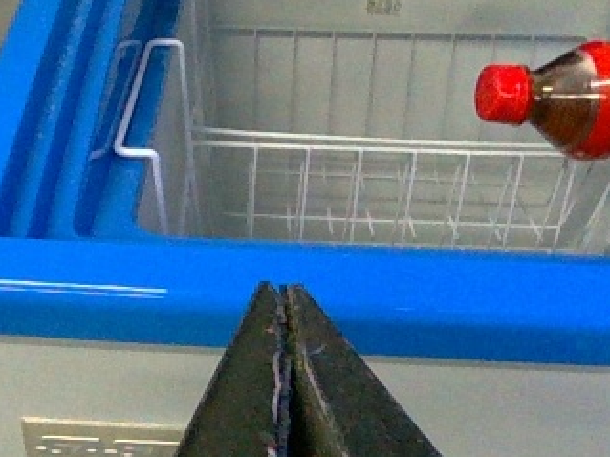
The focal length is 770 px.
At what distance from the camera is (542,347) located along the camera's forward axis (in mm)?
266

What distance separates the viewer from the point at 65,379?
27.5 centimetres

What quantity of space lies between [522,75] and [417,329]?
18.9 centimetres

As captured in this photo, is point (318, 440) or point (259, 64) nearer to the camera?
point (318, 440)

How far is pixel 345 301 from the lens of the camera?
255mm

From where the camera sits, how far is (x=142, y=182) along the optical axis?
0.351 m

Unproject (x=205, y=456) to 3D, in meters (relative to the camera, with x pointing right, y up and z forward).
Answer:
(-0.009, -0.020, 0.070)

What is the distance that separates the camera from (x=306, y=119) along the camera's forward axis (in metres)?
0.820

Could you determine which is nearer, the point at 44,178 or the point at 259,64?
the point at 44,178

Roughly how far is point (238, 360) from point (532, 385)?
8.67 inches

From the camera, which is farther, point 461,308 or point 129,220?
point 129,220

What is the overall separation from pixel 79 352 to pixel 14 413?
0.149ft

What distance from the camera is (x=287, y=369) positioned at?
84 mm

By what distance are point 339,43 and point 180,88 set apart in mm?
320

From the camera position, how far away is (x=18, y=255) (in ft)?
0.837

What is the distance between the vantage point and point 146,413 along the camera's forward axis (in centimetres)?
28.8

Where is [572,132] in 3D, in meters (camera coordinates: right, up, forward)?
(0.128, 0.047, 0.383)
